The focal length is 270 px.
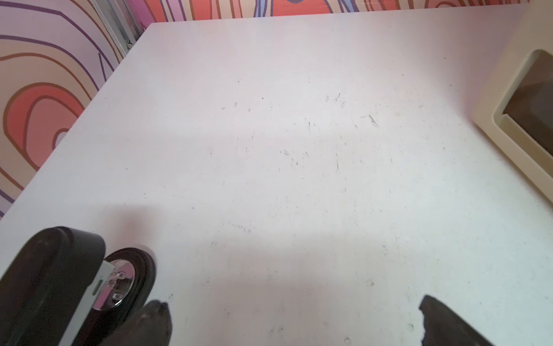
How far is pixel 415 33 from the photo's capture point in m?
0.315

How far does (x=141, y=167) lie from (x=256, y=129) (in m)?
0.109

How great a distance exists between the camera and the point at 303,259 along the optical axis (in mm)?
179

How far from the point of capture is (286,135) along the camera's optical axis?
0.808 ft

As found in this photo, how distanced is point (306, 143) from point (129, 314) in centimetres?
17.2

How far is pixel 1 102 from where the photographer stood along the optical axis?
10.39 inches

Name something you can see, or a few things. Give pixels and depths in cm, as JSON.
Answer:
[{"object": "long black stapler", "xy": [34, 301], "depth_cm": 13.0}]

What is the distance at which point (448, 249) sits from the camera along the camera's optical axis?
16.9 cm

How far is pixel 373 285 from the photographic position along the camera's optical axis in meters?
0.164

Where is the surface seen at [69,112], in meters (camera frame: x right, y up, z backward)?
(-0.250, 0.070, -0.334)

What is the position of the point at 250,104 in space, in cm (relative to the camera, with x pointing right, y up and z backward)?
(-2.6, 6.7, -27.7)

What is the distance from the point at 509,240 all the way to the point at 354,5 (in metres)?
0.344

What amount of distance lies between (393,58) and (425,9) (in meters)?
0.125

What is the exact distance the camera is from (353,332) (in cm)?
15.2

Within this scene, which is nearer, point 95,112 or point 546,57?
point 546,57

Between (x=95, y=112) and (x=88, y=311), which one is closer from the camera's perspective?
(x=88, y=311)

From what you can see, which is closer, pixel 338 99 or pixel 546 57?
pixel 546 57

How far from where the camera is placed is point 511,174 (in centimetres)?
19.1
